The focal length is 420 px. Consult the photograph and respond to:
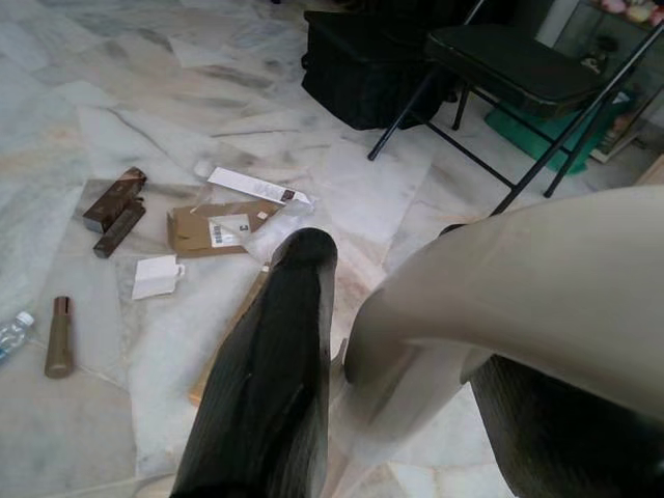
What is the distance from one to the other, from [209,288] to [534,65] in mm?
886

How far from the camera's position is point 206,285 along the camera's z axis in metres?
0.876

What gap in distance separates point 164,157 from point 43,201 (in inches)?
11.75

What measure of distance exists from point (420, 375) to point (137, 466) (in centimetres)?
72.9

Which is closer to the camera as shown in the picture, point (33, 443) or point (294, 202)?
point (33, 443)

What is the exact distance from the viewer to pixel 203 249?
3.036 feet

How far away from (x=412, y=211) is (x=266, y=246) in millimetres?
433

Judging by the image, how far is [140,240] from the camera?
0.922m

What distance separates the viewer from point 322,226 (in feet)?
3.421

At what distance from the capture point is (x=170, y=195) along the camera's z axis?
102.4 centimetres

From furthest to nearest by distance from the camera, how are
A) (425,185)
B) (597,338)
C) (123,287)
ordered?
(425,185), (123,287), (597,338)

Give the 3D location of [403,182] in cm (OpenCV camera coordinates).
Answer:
(20.6, -17.8, 121.8)

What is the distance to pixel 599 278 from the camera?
0.063 metres

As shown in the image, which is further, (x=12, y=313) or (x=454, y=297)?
(x=12, y=313)

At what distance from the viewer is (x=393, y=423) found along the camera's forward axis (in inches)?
3.69

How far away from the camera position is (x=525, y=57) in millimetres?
983

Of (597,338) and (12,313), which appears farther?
(12,313)

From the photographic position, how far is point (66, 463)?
634 millimetres

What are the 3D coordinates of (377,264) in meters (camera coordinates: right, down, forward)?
(0.106, 0.049, 0.994)

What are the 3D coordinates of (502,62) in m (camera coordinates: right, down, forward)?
(0.383, -0.406, 0.936)

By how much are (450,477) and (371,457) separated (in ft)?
2.370

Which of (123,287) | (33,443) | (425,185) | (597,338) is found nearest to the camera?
(597,338)

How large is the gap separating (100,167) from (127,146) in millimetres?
100
